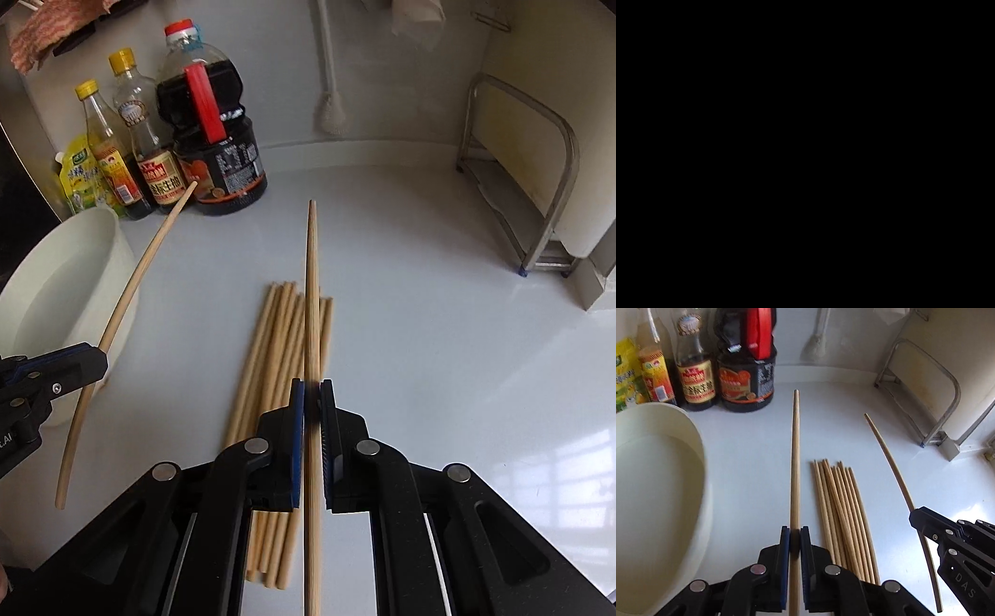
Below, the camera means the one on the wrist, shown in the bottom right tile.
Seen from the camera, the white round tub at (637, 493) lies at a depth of 181 mm.
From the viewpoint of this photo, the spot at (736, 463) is 264 mm away.
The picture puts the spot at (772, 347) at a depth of 257 mm.
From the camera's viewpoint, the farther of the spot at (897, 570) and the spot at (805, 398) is the spot at (805, 398).
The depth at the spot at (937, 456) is 368 mm.
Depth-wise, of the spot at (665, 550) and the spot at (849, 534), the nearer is the spot at (665, 550).
